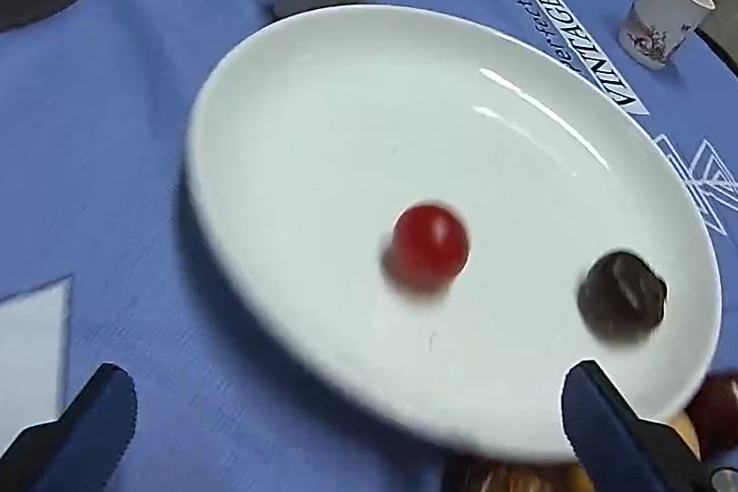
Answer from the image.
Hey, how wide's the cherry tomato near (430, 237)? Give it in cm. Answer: 2.9 centimeters.
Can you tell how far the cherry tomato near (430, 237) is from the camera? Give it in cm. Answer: 20.3 centimeters.
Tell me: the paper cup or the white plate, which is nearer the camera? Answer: The white plate.
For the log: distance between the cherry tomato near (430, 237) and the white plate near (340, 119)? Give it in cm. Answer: 9.5 centimeters.
